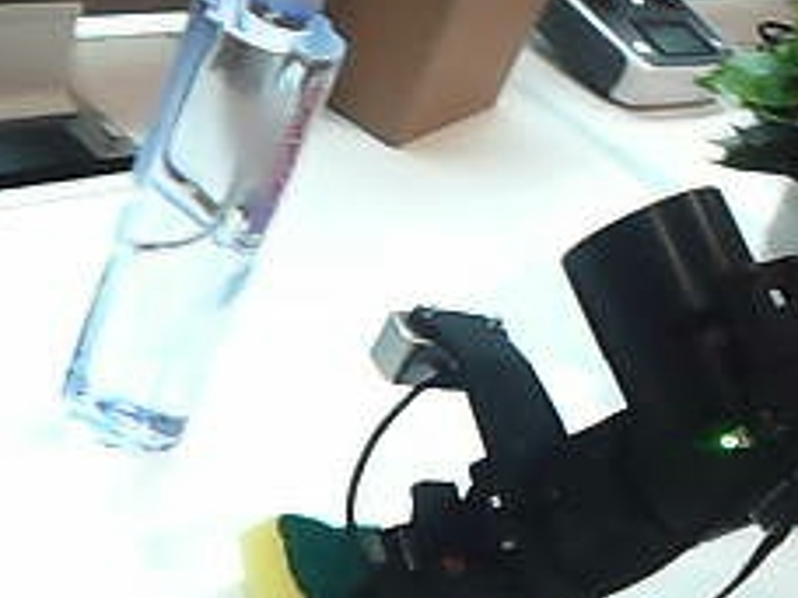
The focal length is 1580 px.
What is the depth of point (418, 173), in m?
1.047
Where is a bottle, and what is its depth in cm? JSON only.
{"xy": [260, 54], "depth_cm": 59.9}
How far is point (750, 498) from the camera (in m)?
0.537
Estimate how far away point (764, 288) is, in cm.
53.4
